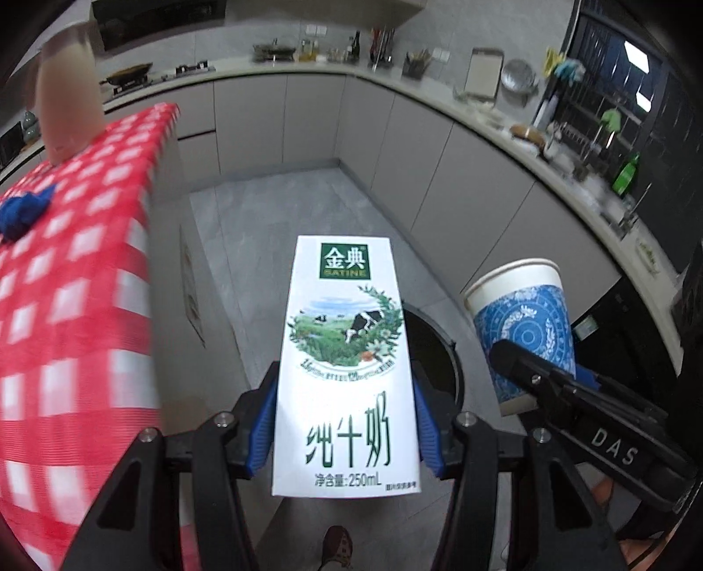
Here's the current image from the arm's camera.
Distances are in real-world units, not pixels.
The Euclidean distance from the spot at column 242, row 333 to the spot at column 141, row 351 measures 38.9 inches.
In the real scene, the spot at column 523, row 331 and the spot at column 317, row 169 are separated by 80.1 inches, point to point.
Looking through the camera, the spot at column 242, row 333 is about 41.1 inches away.
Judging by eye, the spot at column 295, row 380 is 3.8 inches from the camera.
